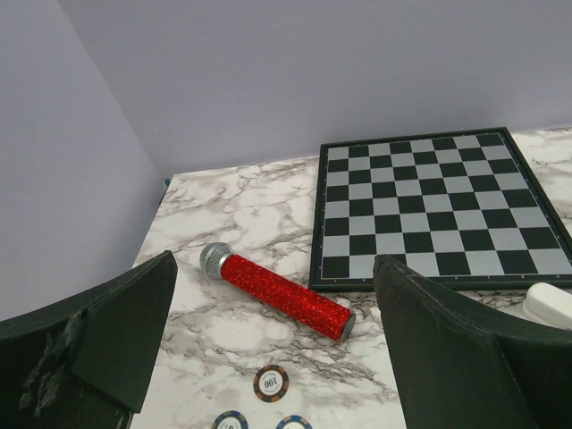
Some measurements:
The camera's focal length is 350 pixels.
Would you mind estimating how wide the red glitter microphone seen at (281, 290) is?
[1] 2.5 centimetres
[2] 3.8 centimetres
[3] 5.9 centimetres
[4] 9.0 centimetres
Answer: 2
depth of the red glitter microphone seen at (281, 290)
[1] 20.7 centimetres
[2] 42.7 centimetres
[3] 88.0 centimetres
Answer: 2
